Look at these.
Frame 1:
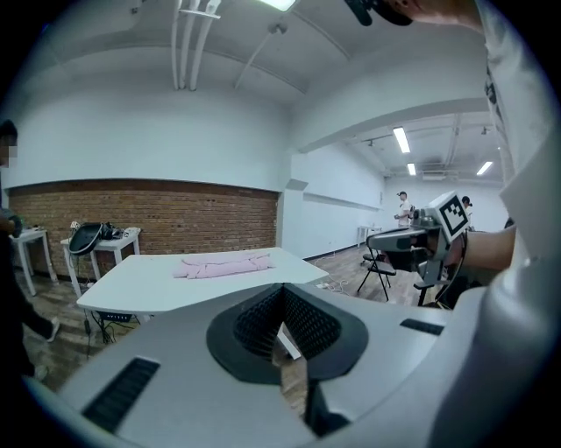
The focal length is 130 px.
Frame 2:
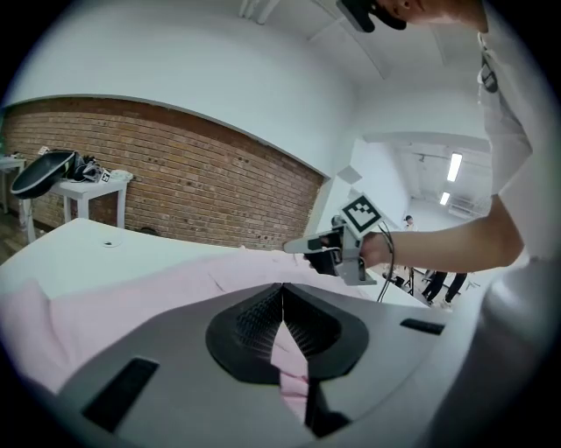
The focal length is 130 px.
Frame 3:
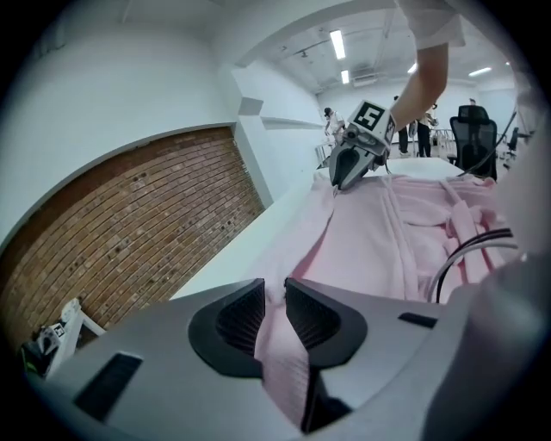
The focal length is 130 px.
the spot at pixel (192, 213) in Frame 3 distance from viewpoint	3.4ft
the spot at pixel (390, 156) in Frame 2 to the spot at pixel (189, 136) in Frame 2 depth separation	5.2ft
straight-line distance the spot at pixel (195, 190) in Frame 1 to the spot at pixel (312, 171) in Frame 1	7.0ft
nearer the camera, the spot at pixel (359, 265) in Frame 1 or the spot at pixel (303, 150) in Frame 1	the spot at pixel (303, 150) in Frame 1
